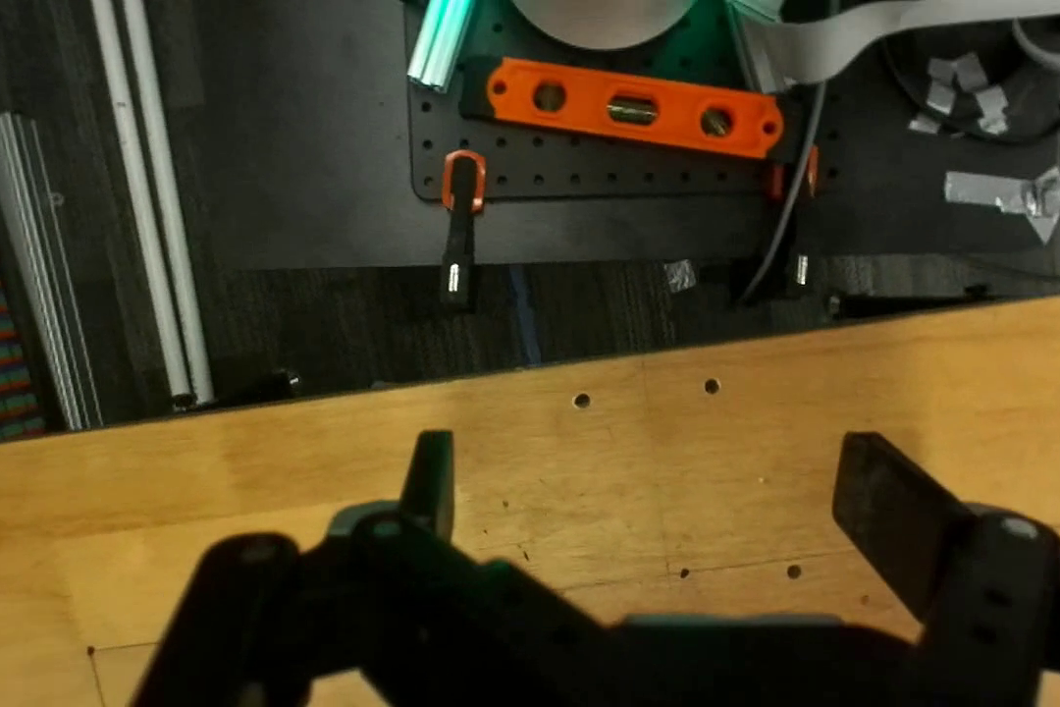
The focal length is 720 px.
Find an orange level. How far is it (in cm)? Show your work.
Pixel: (624, 106)
Edges: (465, 83), (795, 131)
Apparent size = √((795 − 465)² + (131 − 83)²) = 333 px
Real size ≈ 21.8 cm
Depth = focal length × real size / apparent size = 720 × 21.8 / 333 = 47.1 cm
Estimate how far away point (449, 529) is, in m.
0.146
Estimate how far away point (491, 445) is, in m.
0.453
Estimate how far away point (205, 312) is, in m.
1.253
